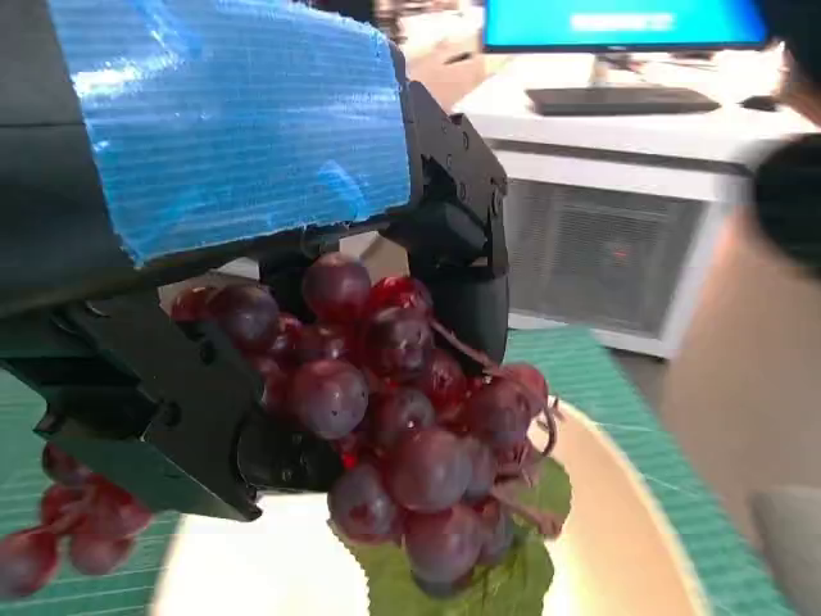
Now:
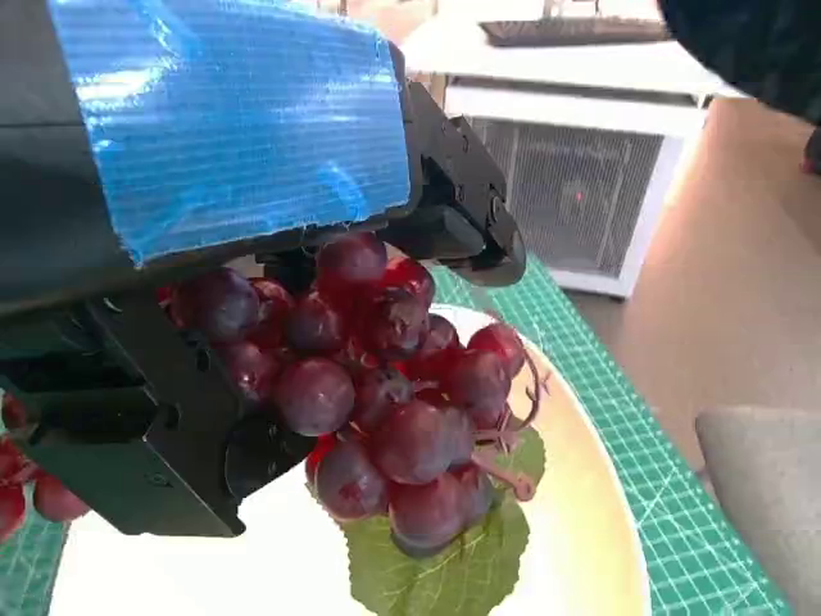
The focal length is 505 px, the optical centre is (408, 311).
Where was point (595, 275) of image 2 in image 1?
[637, 335]
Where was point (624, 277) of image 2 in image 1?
[665, 338]
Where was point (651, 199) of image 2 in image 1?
[692, 261]
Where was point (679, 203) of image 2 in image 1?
[720, 264]
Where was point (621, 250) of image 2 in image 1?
[662, 311]
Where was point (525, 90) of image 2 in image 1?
[566, 155]
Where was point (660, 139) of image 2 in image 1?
[696, 204]
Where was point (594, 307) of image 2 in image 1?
[637, 369]
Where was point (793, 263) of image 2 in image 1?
out of view
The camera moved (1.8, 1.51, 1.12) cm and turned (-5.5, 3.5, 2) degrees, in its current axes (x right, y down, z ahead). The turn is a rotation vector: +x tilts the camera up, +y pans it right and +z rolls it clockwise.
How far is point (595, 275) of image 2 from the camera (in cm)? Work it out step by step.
In image 1: (637, 335)
Lens distortion: small
Without the rotation = (637, 335) rotated by (5.5, -3.5, -2) degrees = (601, 279)
Disparity in x = 601 − 595 = 6 px, too small to triangulate
Depth by eye ≈ 166.8 cm
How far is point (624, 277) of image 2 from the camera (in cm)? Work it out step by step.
In image 1: (665, 338)
Lens distortion: small
Without the rotation = (665, 338) rotated by (5.5, -3.5, -2) degrees = (627, 281)
Disparity in y = 281 − 277 = 4 px, too small to triangulate
Depth by eye ≈ 165.5 cm
